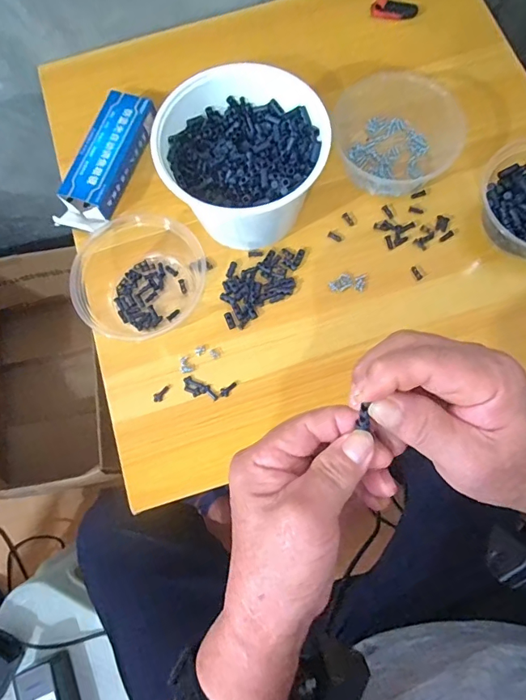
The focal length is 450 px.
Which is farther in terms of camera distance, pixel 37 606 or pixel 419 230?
pixel 37 606

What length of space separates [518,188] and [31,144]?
2.247 ft

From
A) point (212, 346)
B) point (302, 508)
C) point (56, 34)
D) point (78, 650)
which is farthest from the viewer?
point (78, 650)

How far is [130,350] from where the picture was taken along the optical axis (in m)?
0.494

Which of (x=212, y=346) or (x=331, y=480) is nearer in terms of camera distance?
(x=331, y=480)

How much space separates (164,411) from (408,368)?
31.3cm

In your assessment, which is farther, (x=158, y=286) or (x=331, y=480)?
(x=158, y=286)

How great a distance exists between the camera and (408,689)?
0.949 feet

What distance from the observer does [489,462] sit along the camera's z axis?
22.3 cm

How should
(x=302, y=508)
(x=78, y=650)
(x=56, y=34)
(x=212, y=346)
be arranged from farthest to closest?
(x=78, y=650), (x=56, y=34), (x=212, y=346), (x=302, y=508)

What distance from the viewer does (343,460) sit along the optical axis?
0.242 m

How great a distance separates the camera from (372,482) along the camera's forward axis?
255 millimetres

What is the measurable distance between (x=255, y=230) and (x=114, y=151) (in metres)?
0.194

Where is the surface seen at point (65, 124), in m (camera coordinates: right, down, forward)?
(-0.251, -0.287, 0.578)

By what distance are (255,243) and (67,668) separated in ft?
2.079

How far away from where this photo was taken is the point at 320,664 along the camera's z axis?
0.878 feet

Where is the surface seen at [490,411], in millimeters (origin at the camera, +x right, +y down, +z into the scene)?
(112, 30, 224)

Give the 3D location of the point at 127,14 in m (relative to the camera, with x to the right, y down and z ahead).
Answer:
(-0.172, -0.428, 0.578)

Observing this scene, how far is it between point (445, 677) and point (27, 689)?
0.598m

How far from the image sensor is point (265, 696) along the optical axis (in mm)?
228

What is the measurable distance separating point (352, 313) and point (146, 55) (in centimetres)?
44.5

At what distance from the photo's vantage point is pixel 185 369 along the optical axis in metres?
0.488

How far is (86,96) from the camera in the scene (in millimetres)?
588
